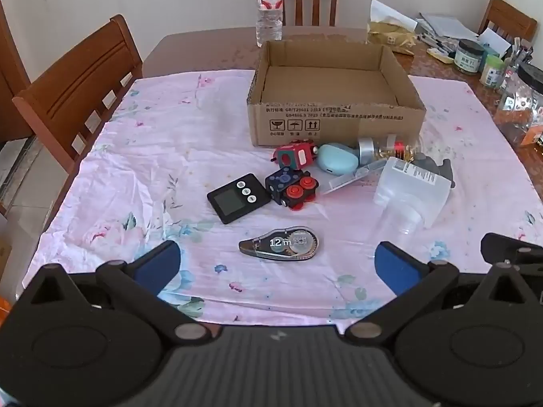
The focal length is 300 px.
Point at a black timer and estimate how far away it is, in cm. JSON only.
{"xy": [242, 195], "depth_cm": 36.8}
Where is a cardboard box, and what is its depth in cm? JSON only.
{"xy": [322, 91], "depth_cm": 52.3}
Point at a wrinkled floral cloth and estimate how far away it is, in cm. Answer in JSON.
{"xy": [176, 140], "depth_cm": 44.9}
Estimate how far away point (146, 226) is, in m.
0.342
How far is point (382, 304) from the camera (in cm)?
27.5
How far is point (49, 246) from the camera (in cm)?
31.0
